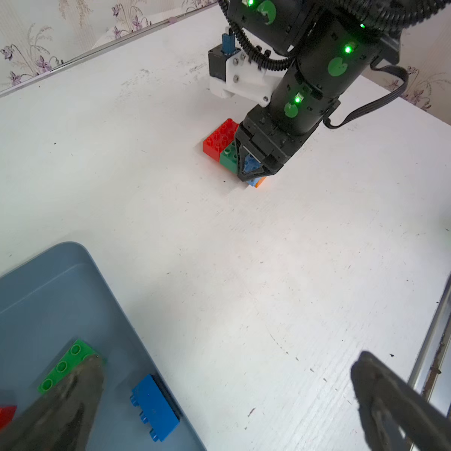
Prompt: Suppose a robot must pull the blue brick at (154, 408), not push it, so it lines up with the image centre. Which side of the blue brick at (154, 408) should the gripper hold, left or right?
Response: Right.

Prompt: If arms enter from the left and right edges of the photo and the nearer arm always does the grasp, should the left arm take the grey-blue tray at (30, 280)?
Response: Yes.

